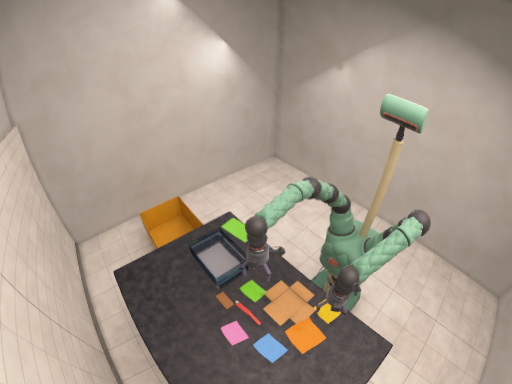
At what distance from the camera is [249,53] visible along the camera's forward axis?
2.580 metres

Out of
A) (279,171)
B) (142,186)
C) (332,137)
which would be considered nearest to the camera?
(142,186)

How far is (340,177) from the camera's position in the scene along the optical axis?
2.993 m

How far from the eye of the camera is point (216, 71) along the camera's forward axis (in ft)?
7.995

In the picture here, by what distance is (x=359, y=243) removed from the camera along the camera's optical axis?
1.216 m

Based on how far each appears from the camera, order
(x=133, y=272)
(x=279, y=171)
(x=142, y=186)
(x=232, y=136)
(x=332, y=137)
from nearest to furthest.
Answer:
(x=133, y=272), (x=142, y=186), (x=332, y=137), (x=232, y=136), (x=279, y=171)

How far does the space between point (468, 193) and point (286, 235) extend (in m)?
2.079

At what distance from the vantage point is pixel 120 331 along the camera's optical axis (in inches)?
58.89

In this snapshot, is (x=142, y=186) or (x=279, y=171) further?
(x=279, y=171)

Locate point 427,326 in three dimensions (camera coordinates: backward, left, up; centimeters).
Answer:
(-148.6, -161.9, -127.0)

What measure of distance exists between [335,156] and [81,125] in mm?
3003

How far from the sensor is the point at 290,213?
109.26 inches

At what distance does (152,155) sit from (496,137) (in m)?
3.600

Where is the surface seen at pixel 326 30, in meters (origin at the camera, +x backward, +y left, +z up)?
(-2.183, -0.837, 1.918)

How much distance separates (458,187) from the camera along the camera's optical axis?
1737mm

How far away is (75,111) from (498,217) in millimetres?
4307

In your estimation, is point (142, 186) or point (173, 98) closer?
point (173, 98)

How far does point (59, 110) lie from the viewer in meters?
1.489

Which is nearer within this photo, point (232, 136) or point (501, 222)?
point (501, 222)

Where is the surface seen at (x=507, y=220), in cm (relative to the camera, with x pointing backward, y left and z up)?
(-131.6, -255.6, -29.0)

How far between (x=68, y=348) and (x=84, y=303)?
0.830 m

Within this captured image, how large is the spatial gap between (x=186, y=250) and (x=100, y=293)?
1.318m

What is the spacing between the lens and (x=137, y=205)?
2.593 meters
